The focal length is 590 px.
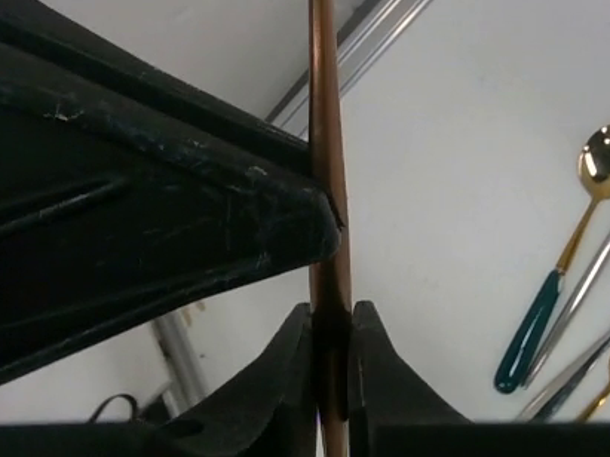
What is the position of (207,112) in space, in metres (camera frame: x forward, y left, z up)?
(0.109, 0.018, 0.021)

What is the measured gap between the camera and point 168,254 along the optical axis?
106mm

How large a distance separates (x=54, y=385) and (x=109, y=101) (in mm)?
641

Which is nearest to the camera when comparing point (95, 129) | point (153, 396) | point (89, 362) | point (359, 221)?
point (95, 129)

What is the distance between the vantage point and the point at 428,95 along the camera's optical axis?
472 millimetres

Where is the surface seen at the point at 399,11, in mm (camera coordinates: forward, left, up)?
(539, -88, 201)

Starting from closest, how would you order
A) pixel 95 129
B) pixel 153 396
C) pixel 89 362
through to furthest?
1. pixel 95 129
2. pixel 153 396
3. pixel 89 362

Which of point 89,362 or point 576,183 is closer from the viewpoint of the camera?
point 576,183

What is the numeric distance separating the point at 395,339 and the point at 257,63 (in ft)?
1.161

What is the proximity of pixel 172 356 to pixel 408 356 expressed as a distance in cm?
25.2

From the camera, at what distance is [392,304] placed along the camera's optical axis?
42.6 cm

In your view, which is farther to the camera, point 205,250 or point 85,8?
point 85,8

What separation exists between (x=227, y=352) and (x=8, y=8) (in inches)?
17.16

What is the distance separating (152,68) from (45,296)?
46 mm

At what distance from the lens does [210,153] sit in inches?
3.86

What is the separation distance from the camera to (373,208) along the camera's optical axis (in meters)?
0.469

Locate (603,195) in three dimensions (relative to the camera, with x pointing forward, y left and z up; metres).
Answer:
(0.348, -0.185, 0.021)

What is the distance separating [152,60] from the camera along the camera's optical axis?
1.897ft

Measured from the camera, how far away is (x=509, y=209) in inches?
15.44

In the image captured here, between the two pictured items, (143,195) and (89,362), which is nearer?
(143,195)

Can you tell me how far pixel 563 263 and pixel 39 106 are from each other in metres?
0.333

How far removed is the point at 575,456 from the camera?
3.1cm

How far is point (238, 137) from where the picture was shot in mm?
110
